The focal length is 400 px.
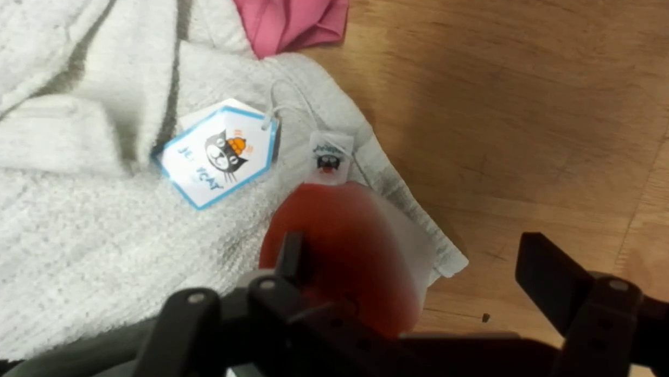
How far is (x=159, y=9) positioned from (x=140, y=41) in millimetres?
15

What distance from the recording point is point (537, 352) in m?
0.090

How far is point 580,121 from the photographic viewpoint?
0.209 meters

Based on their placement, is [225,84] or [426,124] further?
[426,124]

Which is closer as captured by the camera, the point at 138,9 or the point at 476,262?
the point at 138,9

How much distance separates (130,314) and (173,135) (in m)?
0.085

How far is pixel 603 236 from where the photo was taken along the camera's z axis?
22.6 cm

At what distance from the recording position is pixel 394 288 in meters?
0.152

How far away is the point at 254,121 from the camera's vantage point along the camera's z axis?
174 millimetres

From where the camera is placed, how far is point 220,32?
6.64 inches

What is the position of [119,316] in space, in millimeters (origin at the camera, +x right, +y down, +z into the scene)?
(-98, 58, 182)

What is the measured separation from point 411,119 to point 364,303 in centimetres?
10.7

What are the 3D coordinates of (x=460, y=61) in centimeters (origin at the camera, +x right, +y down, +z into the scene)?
(6.4, -6.5, 20.2)

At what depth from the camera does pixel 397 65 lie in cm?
20.3

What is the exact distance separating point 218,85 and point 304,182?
0.057 m

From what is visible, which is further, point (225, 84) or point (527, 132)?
point (527, 132)

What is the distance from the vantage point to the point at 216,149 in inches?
6.86

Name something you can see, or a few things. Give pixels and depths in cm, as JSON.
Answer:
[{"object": "pink cloth", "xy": [298, 19], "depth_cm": 18.2}, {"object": "white tag", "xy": [330, 155], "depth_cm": 18.3}]
